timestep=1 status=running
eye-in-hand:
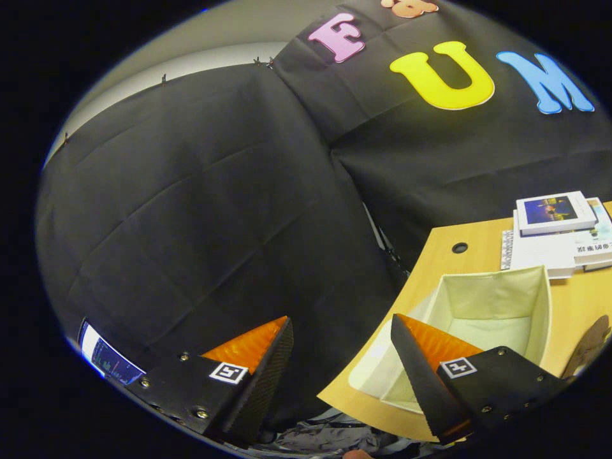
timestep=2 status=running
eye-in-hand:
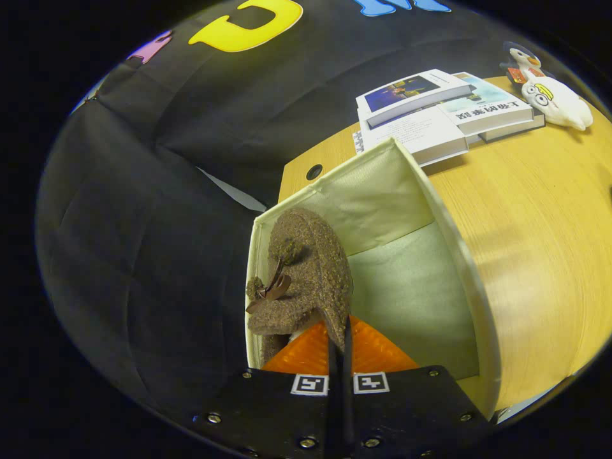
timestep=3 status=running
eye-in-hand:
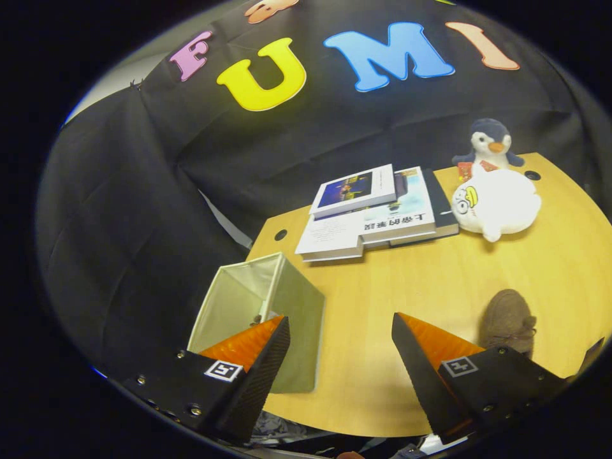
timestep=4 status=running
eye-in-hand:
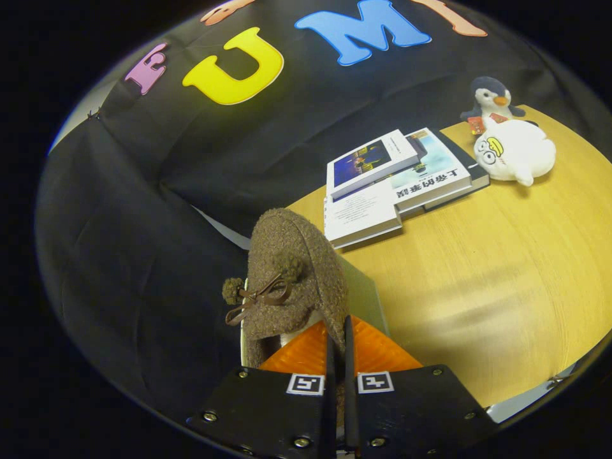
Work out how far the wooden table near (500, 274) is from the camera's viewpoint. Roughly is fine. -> 9 inches from the camera.
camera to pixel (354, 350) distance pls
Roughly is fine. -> The depth is 4 inches.
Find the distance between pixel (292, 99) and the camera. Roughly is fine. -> Pixel (292, 99) sits about 22 inches away.
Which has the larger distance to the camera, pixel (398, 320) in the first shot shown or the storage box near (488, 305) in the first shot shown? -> The more distant is the storage box near (488, 305) in the first shot shown.
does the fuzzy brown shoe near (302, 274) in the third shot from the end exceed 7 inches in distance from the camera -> No
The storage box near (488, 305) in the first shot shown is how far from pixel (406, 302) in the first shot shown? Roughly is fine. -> Best guess: 12 inches.
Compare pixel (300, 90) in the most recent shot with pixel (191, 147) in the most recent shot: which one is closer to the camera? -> Pixel (300, 90) in the most recent shot is closer.
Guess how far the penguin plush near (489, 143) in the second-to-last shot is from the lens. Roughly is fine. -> Around 11 inches.
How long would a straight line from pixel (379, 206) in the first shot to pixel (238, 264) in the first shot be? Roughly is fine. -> Best guess: 28 inches.
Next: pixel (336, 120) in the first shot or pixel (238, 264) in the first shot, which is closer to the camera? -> Pretty sure it's pixel (238, 264) in the first shot.
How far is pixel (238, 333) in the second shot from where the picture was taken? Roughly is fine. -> Depth: 28 inches.
